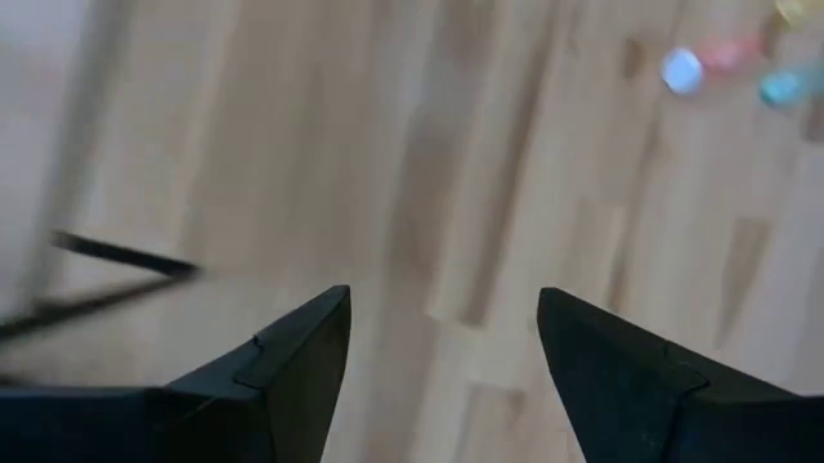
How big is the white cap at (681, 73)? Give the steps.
Actual span ~ 3.3 cm
Edge pixels: (681, 48), (681, 94)
Span in pixels = 94 - 48 = 46 px
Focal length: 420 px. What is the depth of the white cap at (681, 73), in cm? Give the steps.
Depth = focal length * actual span / span in pixels = 420 * 3.3 / 46 = 30.1 cm
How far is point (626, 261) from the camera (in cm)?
32.0
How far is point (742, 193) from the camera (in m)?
0.329
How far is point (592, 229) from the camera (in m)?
0.315
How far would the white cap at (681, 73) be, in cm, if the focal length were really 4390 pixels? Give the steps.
Depth = focal length * actual span / span in pixels = 4390 * 3.3 / 46 = 314.9 cm
